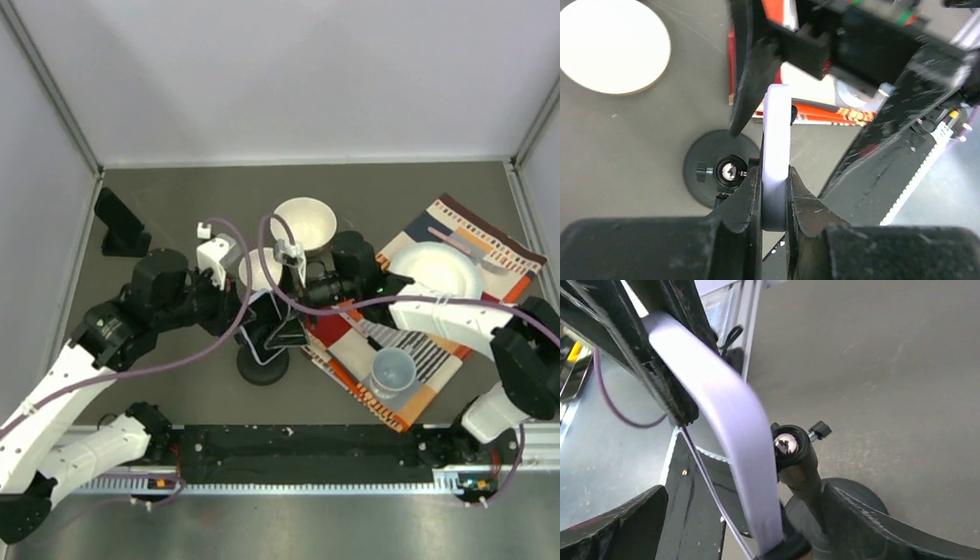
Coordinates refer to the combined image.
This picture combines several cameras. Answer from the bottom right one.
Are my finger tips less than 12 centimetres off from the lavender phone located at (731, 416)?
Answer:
Yep
